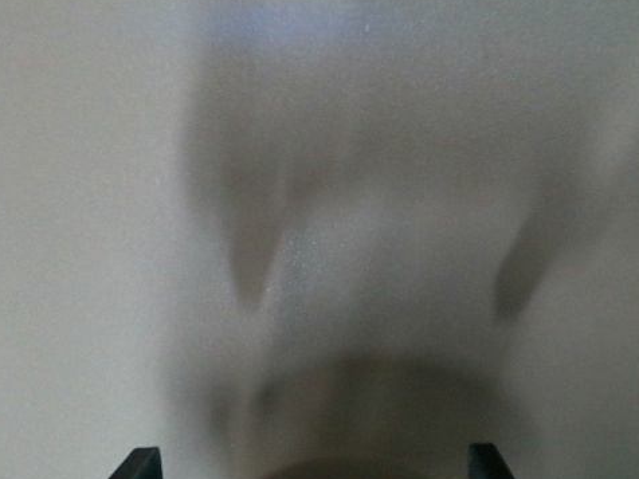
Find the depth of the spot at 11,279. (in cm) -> 19.8 cm
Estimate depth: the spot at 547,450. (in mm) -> 201 mm
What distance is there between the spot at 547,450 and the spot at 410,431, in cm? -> 5.6 cm
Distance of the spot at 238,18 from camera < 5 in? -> No
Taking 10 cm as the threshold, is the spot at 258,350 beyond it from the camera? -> Yes
